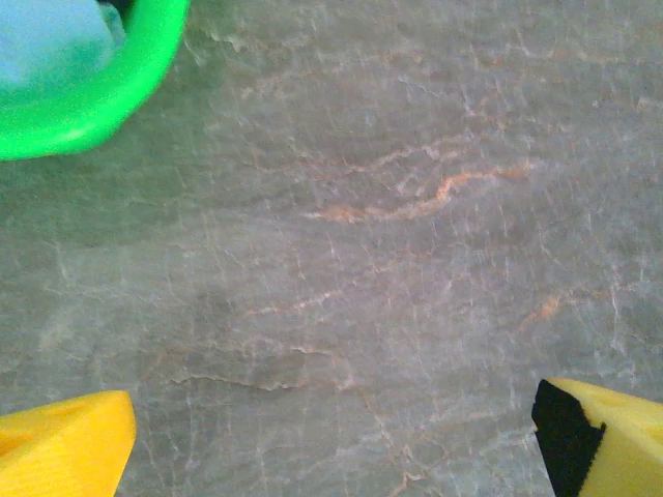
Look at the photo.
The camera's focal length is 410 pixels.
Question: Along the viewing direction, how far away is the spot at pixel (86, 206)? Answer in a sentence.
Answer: From the lens, the spot at pixel (86, 206) is about 21.4 cm away.

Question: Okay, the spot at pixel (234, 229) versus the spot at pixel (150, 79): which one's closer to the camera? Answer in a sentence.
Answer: Looking at the spot at pixel (234, 229) and the spot at pixel (150, 79), the camera sits closer to the spot at pixel (150, 79).

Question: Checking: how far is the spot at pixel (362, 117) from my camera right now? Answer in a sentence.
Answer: The camera depth at the spot at pixel (362, 117) is 26.8 cm.

